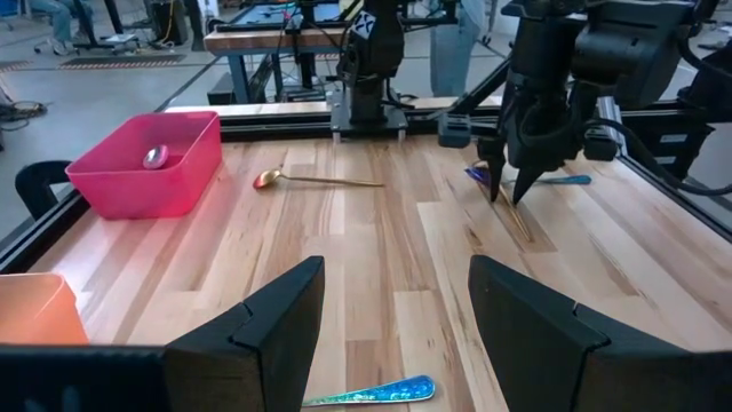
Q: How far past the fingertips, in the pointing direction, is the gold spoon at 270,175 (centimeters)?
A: 39.8
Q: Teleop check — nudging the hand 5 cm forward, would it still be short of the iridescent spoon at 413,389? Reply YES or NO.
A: YES
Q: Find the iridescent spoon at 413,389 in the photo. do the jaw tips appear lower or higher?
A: higher
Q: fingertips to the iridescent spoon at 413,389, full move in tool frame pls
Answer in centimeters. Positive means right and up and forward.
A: [2.1, -15.4, 10.6]
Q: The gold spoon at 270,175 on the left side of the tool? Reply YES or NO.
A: YES
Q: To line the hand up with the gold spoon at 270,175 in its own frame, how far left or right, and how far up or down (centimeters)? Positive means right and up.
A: [-14.7, -7.5]
